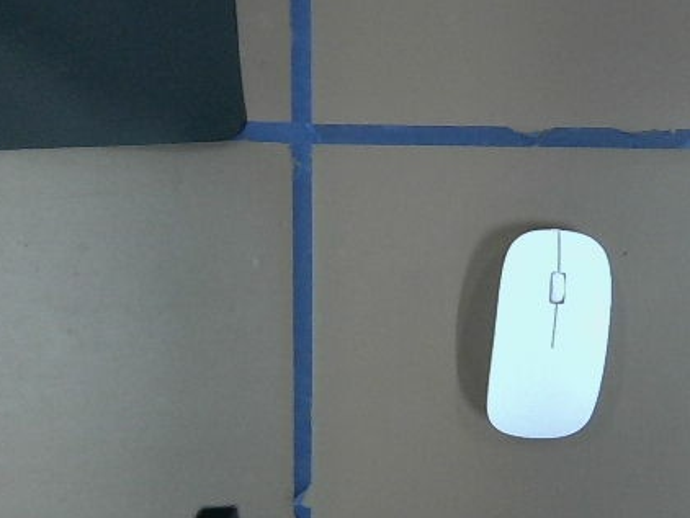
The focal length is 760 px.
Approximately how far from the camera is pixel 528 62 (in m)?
0.366

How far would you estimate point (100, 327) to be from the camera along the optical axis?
409mm

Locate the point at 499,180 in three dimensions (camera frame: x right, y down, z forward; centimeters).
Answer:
(7.8, -4.0, 38.0)

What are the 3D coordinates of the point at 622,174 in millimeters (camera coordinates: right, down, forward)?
(141, -43, 376)

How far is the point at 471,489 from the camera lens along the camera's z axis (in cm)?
42.1

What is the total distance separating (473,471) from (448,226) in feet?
0.457

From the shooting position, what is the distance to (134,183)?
15.33 inches

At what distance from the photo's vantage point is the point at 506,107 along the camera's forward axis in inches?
14.61

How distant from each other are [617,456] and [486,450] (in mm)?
73

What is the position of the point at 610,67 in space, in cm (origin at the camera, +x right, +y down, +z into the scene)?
(13.1, -9.4, 36.4)

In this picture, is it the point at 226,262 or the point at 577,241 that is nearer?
the point at 577,241

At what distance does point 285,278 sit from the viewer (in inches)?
15.65

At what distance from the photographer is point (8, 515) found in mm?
437

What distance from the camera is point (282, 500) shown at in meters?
0.428

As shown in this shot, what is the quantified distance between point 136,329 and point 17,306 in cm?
6.1

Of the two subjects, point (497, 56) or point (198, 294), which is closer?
point (497, 56)

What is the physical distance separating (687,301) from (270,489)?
0.248m

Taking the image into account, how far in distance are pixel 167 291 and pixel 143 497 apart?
12.0 centimetres

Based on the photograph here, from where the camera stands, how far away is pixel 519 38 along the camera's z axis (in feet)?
1.192

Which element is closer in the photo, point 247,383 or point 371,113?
point 371,113

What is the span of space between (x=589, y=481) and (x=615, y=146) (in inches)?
7.34
